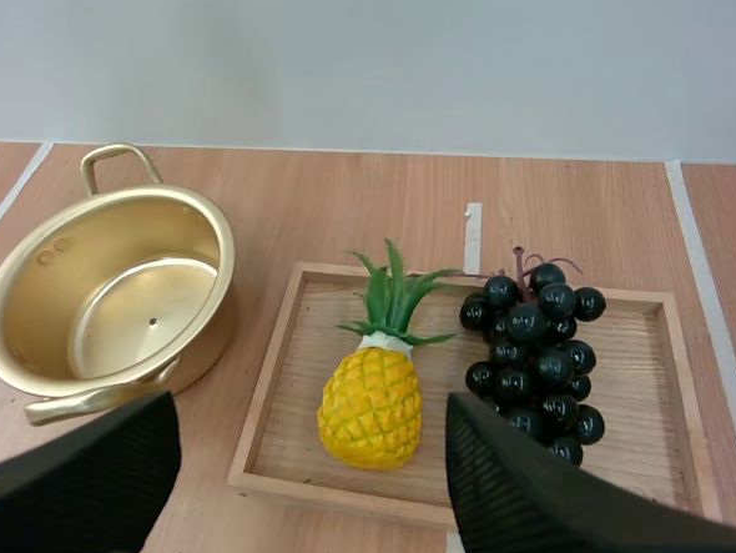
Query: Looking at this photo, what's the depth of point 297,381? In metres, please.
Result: 0.322 m
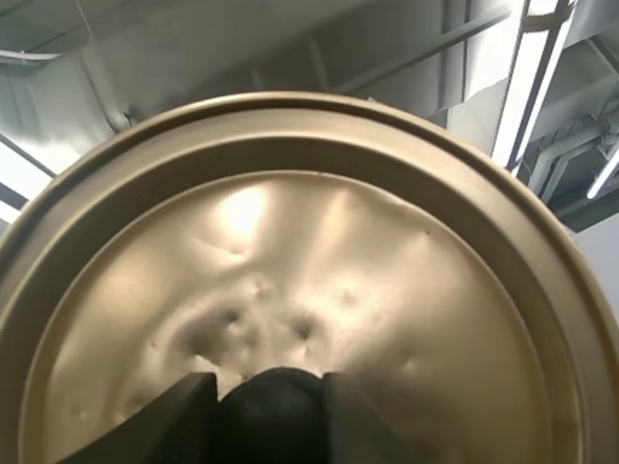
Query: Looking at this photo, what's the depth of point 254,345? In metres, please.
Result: 0.141 m
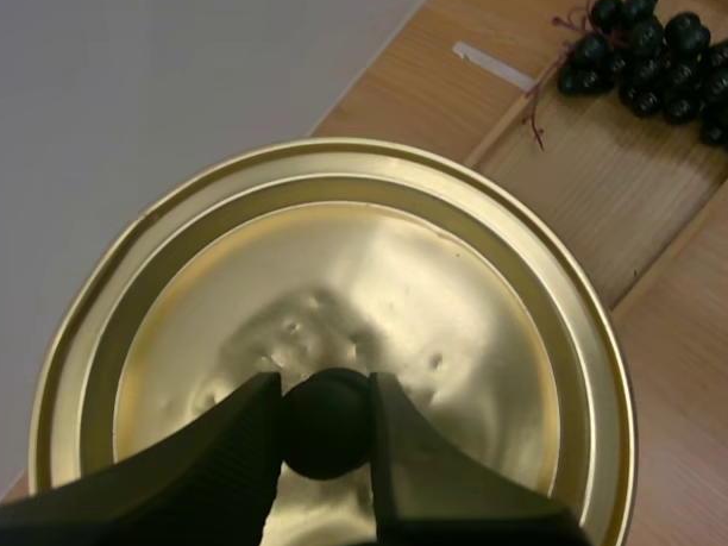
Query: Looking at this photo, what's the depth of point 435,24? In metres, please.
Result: 0.425 m
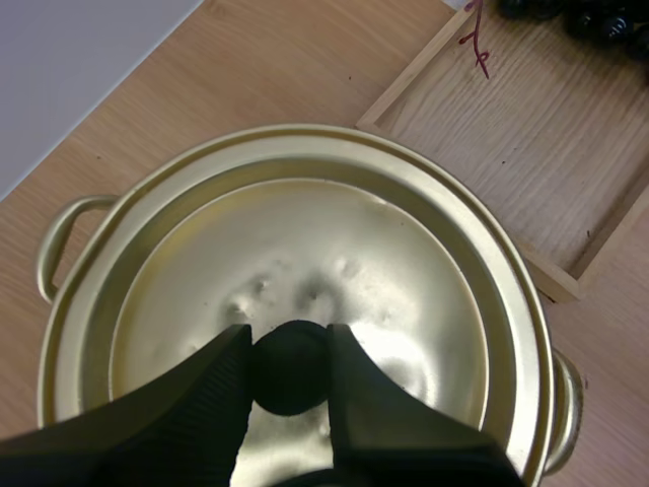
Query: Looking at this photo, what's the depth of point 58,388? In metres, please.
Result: 0.130 m
